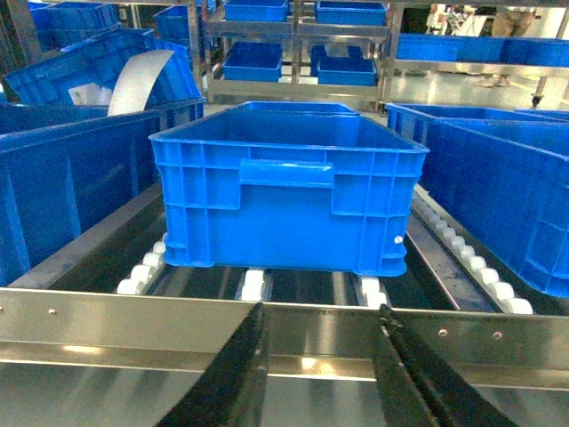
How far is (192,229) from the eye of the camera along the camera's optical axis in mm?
436

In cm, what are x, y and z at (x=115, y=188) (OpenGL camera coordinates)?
(-29.7, 5.9, -60.7)

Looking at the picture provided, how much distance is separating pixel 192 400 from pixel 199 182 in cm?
36.3

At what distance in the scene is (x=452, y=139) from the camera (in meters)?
0.686

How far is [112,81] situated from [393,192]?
2.337 ft

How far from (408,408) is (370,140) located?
64.0 centimetres

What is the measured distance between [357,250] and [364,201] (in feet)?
0.216

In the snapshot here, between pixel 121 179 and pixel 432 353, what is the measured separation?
64.6cm

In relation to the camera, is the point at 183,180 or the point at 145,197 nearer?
the point at 183,180

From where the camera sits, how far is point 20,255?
1.327ft

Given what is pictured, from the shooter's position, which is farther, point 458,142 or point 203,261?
point 458,142

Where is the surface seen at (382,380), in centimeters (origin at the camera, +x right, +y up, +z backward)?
(2.3, -4.0, -9.0)

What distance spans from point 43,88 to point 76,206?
1.631 feet

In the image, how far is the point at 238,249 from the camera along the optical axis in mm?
448

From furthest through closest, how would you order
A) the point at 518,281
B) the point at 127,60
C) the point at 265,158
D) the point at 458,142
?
the point at 127,60 → the point at 458,142 → the point at 518,281 → the point at 265,158

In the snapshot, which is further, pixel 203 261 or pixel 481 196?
pixel 481 196

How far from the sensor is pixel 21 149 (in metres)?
0.388

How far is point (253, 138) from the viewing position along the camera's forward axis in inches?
31.69

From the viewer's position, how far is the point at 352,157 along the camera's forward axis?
15.39 inches

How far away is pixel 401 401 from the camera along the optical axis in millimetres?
78

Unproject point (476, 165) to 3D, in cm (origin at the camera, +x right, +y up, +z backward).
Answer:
(30.9, 9.4, -58.8)

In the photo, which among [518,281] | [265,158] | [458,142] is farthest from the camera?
[458,142]

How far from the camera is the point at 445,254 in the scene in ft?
1.574
